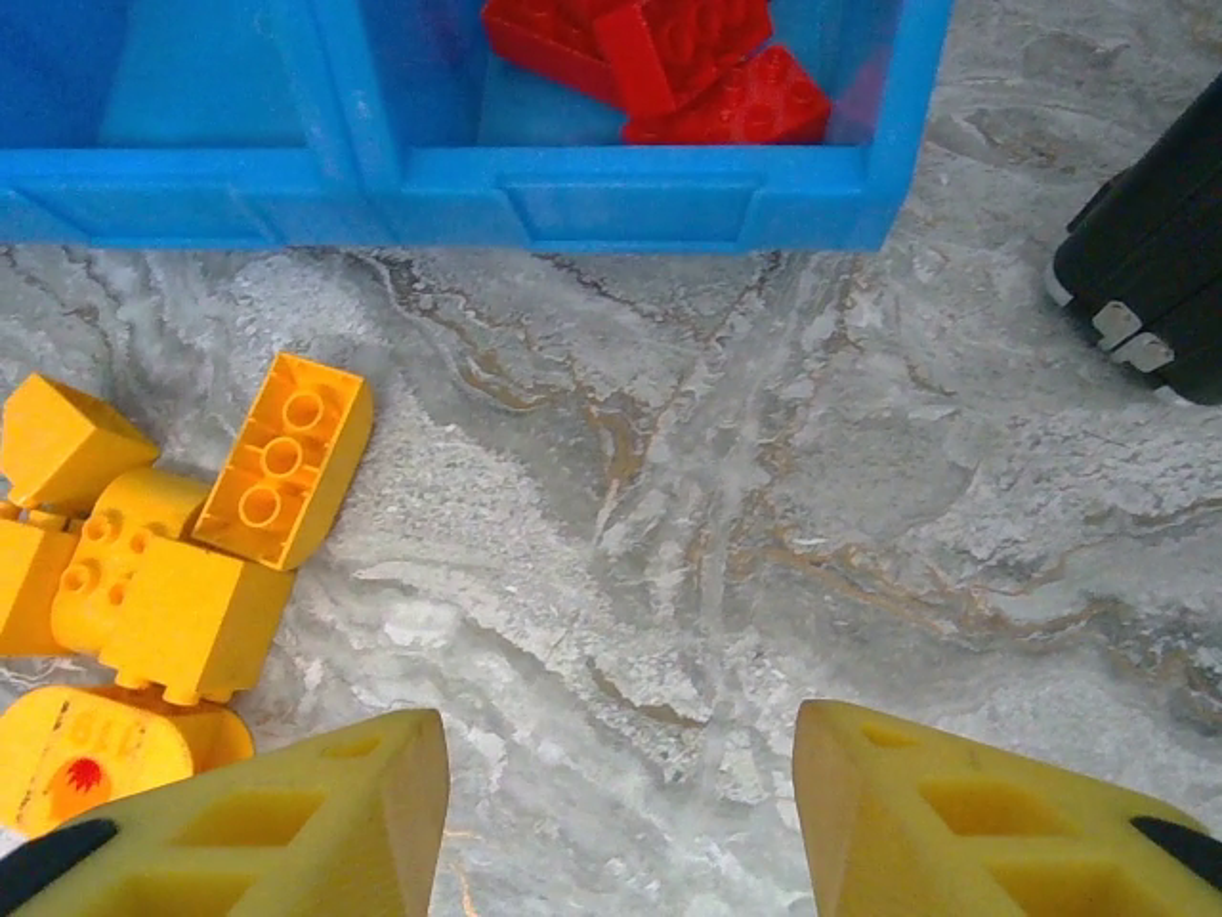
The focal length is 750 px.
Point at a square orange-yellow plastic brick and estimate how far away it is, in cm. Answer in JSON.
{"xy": [270, 514], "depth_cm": 23.4}
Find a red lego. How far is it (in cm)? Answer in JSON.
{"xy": [766, 104], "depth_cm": 24.2}
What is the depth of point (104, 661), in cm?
20.9
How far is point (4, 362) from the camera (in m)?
0.273
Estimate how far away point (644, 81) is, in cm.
22.9
